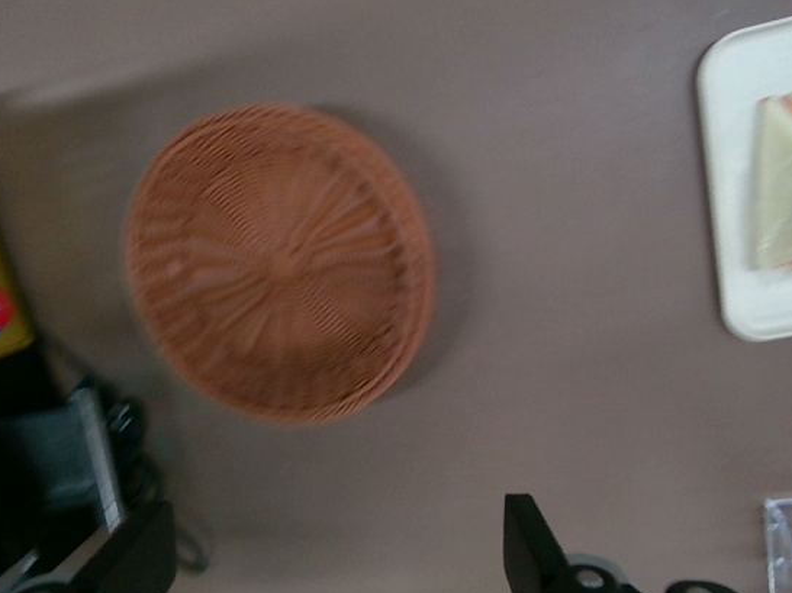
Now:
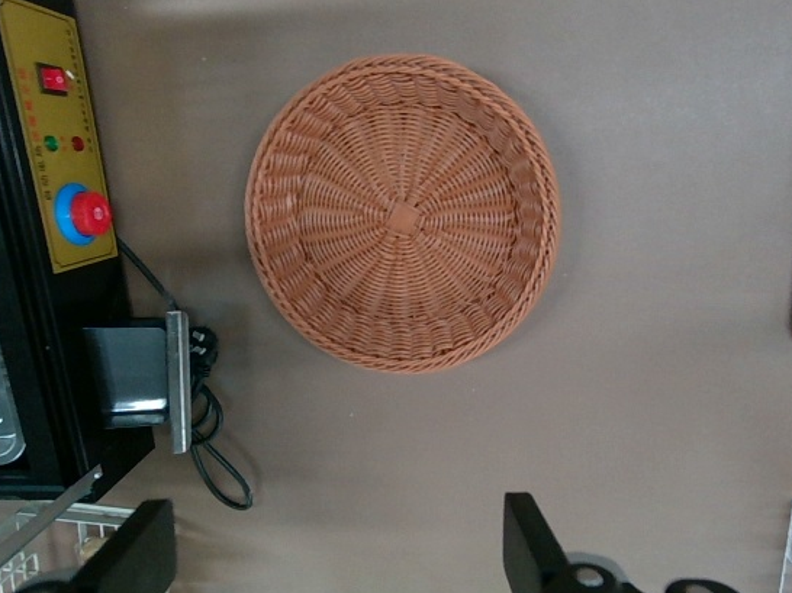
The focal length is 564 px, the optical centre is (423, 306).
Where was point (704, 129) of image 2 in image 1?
[576, 123]
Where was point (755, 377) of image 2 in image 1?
[691, 376]
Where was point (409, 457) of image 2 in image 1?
[350, 503]
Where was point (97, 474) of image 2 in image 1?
[34, 557]
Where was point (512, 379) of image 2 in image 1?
[434, 411]
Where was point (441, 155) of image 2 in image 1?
[310, 197]
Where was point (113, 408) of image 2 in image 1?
[46, 494]
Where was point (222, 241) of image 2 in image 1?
[127, 315]
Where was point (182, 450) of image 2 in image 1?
[112, 526]
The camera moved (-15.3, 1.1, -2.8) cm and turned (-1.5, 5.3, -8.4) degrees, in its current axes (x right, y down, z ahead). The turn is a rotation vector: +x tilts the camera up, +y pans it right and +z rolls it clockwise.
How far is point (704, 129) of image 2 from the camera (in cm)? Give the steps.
Same point in image 1: (576, 123)
Lens distortion: small
With the camera's turn undone = (576, 123) rotated by (1.5, -5.3, 8.4) degrees = (548, 131)
Disparity in x = 548 - 704 = -156 px
Pixels from centre = 548 - 423 = 125 px
Depth = (focal length × move right - pixels from centre × move ahead) / disparity = (564 × (-15.3) - 125 × (-2.8)) / (-156) = (-8629.2 - (-350)) / (-156) = -8279.2 / (-156) = 53.1 cm
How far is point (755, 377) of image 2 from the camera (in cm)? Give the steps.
Same point in image 1: (691, 376)
Lens distortion: small
With the camera's turn undone = (691, 376) rotated by (1.5, -5.3, 8.4) degrees = (618, 392)
Disparity in x = 618 - 755 = -137 px
Pixels from centre = 618 - 423 = 195 px
Depth = (focal length × move right - pixels from centre × move ahead) / disparity = (564 × (-15.3) - 195 × (-2.8)) / (-137) = (-8629.2 - (-546)) / (-137) = -8083.2 / (-137) = 59.0 cm
